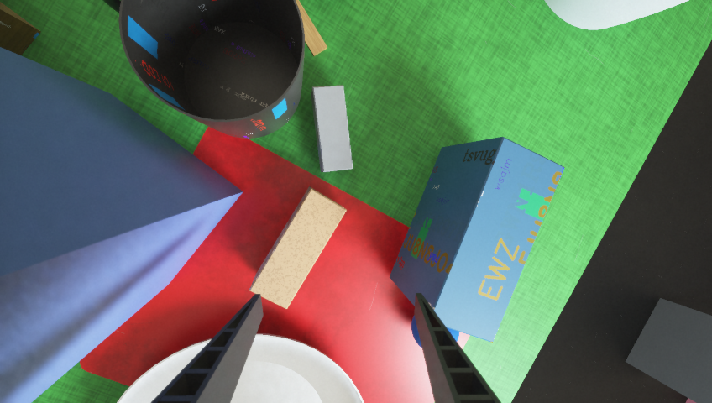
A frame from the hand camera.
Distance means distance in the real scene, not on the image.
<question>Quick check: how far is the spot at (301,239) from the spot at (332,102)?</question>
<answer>~0.10 m</answer>
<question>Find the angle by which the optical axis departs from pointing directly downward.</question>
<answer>~12°</answer>
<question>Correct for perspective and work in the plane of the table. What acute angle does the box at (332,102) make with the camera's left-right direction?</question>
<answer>~83°</answer>
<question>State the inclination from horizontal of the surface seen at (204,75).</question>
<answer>~0°</answer>
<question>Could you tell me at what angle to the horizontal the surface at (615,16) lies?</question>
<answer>~84°</answer>
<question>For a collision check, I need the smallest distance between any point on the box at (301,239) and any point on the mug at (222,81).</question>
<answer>~0.05 m</answer>
